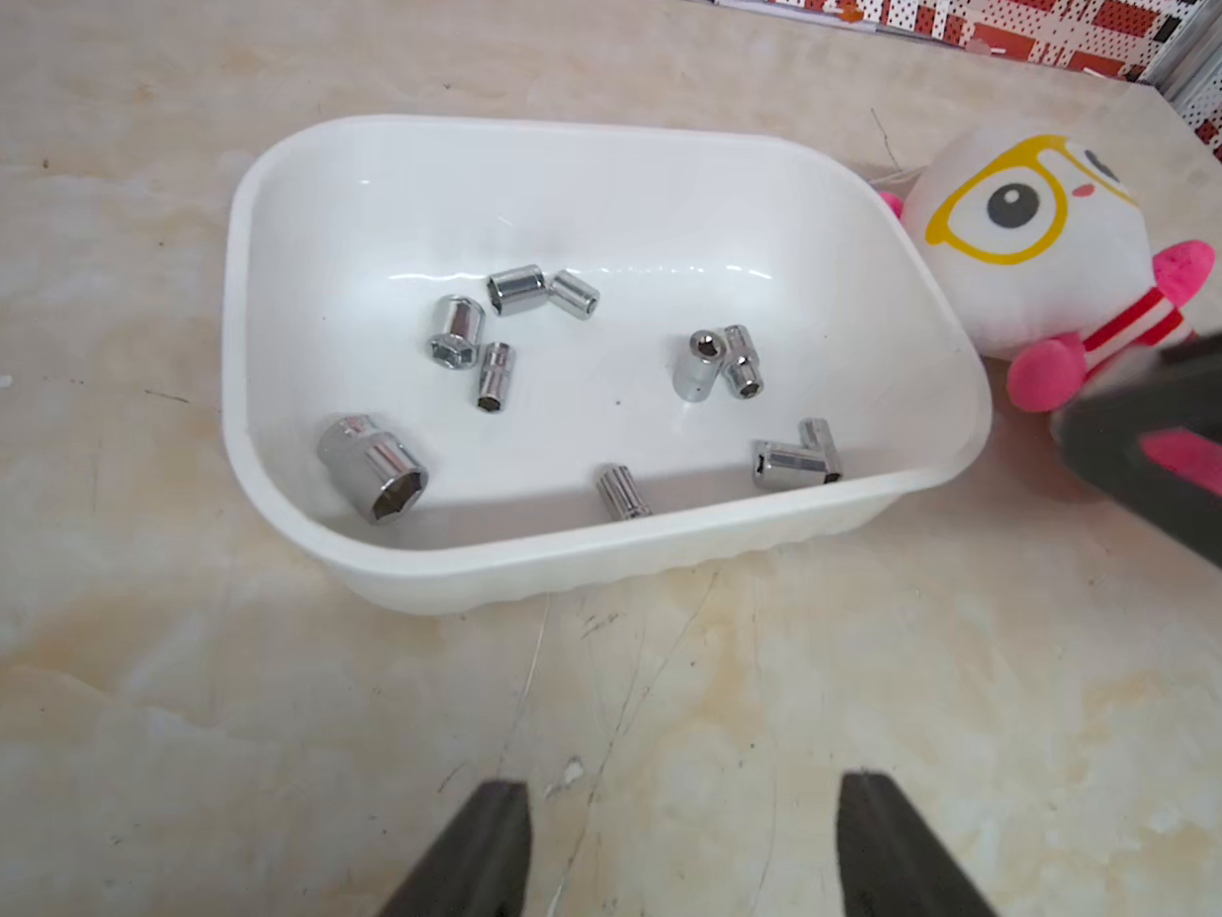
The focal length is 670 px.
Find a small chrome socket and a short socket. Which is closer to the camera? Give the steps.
Small chrome socket: pixel (515, 289), depth: about 27.9 cm
Short socket: pixel (377, 475), depth: about 21.3 cm
Comparison: 21.3 < 27.9
Answer: short socket
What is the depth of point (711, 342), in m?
0.280
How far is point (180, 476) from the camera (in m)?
0.220
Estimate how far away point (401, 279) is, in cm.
27.5
